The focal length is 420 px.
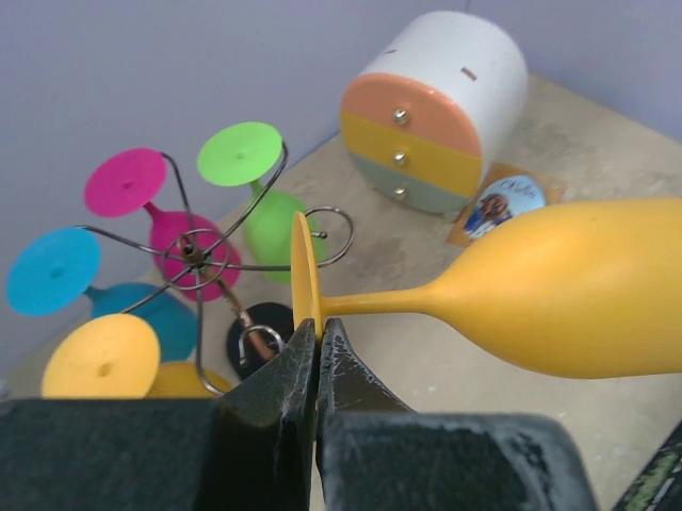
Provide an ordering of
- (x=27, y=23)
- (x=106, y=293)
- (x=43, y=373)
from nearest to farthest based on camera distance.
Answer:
1. (x=106, y=293)
2. (x=27, y=23)
3. (x=43, y=373)

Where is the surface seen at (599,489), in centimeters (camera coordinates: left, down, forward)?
(-29.6, 26.9, 47.9)

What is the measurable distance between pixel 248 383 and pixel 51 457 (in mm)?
59

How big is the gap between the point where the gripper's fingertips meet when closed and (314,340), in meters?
0.027

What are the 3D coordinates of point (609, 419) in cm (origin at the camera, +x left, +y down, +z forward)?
(-33.0, 20.2, 51.4)

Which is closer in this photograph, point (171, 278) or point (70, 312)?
point (171, 278)

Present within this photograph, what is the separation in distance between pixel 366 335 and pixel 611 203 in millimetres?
470

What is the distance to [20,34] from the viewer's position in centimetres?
43.8

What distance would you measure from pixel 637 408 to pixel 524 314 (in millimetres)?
499

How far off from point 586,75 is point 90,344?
0.921m

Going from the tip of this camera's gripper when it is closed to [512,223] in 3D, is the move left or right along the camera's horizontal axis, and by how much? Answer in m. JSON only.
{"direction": "right", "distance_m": 0.079}

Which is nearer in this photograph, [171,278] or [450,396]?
[171,278]

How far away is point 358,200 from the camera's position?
0.743 meters

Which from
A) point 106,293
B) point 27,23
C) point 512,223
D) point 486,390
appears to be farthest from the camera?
point 486,390

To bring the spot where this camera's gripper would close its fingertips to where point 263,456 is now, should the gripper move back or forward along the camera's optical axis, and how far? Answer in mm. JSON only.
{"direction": "back", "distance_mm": 101}

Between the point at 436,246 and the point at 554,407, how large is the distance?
284mm

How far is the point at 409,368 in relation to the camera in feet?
1.901

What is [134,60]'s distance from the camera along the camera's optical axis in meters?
0.525

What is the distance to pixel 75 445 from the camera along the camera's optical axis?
0.102 feet

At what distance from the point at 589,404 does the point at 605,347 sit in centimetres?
45.5

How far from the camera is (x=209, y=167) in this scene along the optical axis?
1.156 ft

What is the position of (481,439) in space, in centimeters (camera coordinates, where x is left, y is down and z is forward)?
(-1.0, 1.4, 3.2)

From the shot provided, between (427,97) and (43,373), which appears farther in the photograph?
(43,373)

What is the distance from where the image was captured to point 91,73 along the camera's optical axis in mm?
501

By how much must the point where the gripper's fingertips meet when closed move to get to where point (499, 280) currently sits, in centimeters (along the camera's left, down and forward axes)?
(-6.7, -1.7, 1.1)

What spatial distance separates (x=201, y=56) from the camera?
581 millimetres

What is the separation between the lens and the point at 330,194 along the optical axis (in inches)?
29.86
